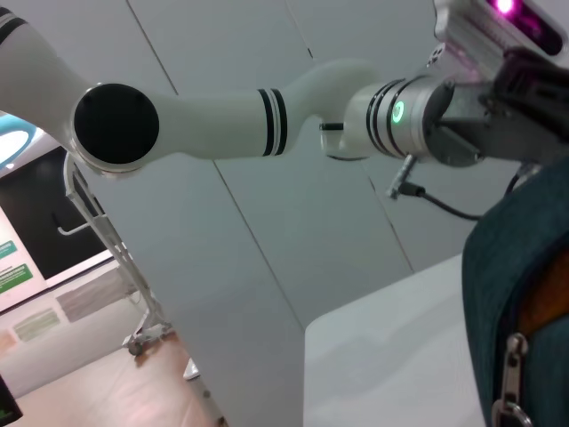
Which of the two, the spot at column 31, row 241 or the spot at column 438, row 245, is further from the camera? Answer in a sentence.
Of the spot at column 31, row 241 and the spot at column 438, row 245, the more distant from the viewpoint is the spot at column 31, row 241.
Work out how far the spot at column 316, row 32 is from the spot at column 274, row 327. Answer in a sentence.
The direct distance between the spot at column 316, row 32 and the spot at column 274, row 327 works out to 2.5 ft.
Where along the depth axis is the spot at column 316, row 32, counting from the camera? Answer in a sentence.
Judging by eye, the spot at column 316, row 32 is 4.2 ft from the camera.
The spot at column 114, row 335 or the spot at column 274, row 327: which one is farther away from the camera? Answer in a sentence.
Depth comparison of the spot at column 114, row 335 and the spot at column 274, row 327: the farther is the spot at column 114, row 335.
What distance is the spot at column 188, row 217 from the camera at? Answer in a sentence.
From the lens, the spot at column 188, row 217 is about 4.6 ft away.
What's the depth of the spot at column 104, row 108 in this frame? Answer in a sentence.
The range from the camera to the spot at column 104, row 108 is 1.3 ft.
